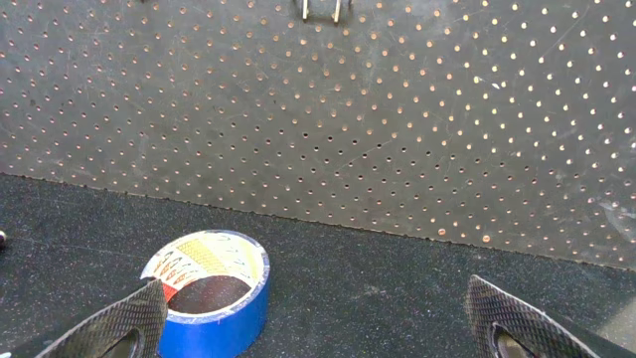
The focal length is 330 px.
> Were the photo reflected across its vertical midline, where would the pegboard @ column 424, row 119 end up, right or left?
left
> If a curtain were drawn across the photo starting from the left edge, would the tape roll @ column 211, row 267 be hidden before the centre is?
yes
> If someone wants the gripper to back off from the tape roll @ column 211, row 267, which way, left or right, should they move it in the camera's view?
right
